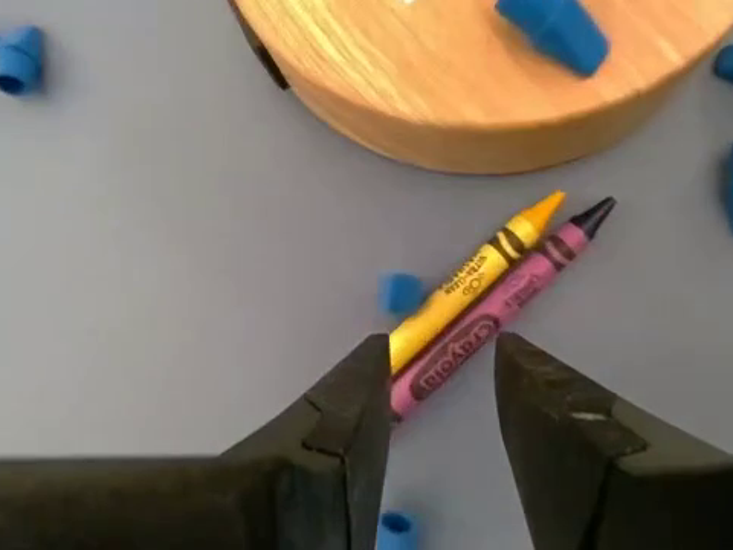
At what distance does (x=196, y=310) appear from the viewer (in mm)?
150

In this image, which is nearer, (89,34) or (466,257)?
(466,257)

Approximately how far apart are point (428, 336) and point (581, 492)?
0.214ft

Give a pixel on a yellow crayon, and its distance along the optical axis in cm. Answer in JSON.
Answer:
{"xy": [481, 275], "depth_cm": 12.8}

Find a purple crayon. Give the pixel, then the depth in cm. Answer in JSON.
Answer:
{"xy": [501, 312], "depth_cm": 12.8}

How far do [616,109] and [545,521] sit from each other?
0.281ft

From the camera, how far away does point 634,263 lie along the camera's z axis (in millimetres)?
128

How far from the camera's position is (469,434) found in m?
0.131

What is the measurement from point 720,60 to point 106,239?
18.4 centimetres

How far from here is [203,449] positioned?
14.5 cm

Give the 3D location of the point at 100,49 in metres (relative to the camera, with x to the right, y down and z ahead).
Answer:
(-0.086, -0.073, 0.167)

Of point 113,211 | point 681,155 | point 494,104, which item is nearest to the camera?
point 494,104

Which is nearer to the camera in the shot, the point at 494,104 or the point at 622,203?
the point at 494,104

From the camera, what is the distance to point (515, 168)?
5.21 inches

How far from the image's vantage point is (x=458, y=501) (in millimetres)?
130

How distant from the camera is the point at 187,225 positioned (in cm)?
15.4

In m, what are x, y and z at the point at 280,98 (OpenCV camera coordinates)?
(-0.026, -0.053, 0.153)

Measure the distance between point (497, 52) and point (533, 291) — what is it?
0.059 metres

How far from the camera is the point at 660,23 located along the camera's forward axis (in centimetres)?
10.2
